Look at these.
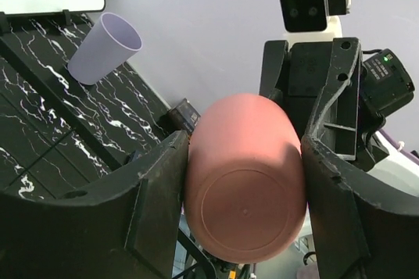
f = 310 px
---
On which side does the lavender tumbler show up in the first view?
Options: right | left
left
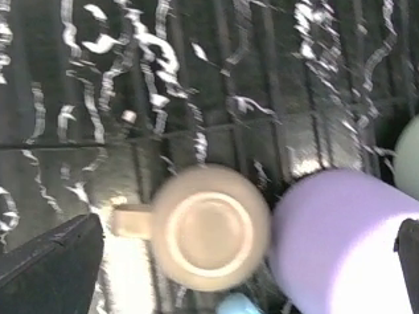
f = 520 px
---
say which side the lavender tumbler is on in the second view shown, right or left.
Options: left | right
right
